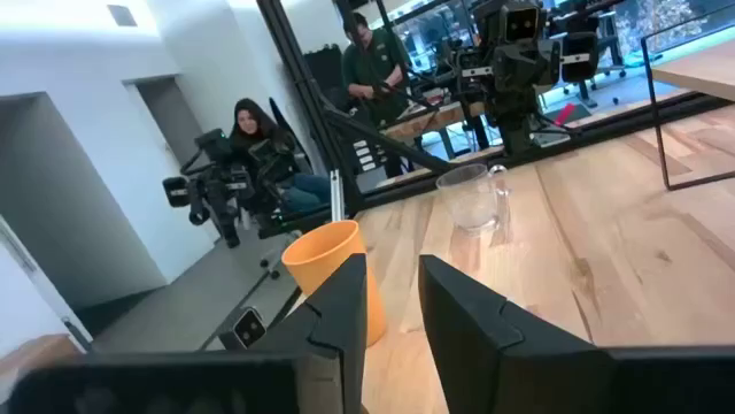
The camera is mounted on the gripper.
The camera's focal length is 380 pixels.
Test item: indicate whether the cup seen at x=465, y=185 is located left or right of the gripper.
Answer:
Right
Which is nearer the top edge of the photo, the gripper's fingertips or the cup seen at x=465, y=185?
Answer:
The cup seen at x=465, y=185
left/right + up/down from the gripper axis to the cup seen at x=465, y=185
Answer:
Right by 0.129 meters, down by 0.101 meters
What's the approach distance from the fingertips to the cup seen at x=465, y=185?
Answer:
Around 0.412 meters
